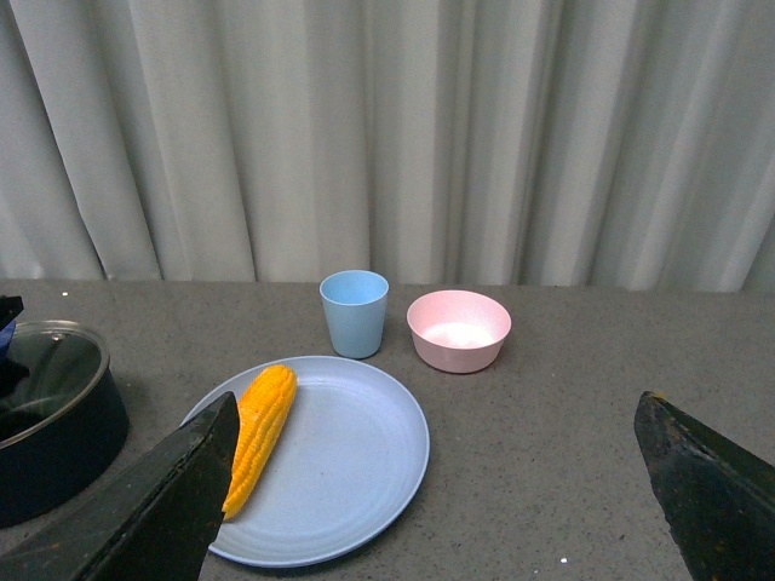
[request] Relative to my fingertips, how far to the side is the corn at <260, 425>, in millimetres?
[reply] 118 millimetres to the left, more or less.
[request] How far does the hand have to reach forward to get level with the corn at <260, 425>, in millimetres?
[reply] 225 millimetres in the pointing direction.
[request] Quick one: in the hand's frame, is the corn at <260, 425> up or down from the tool line, and how far, in millimetres?
[reply] That's 233 millimetres down, gripper frame.
